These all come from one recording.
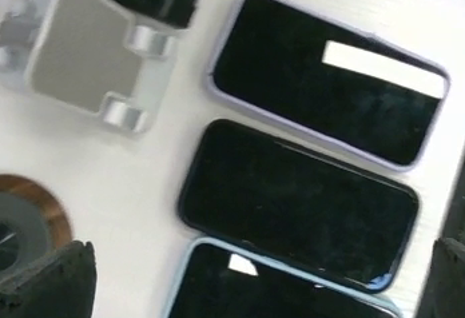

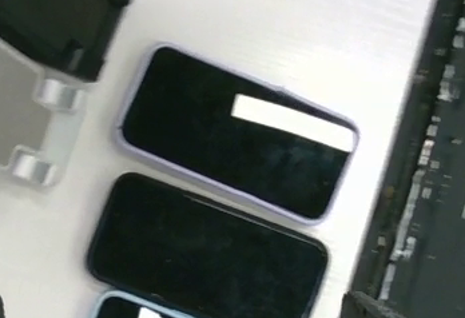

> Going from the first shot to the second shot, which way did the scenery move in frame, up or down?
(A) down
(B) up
A
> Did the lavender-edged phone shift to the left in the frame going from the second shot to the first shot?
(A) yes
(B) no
B
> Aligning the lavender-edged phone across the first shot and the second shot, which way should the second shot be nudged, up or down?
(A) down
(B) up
B
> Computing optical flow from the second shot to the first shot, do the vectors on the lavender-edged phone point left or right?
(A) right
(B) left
A
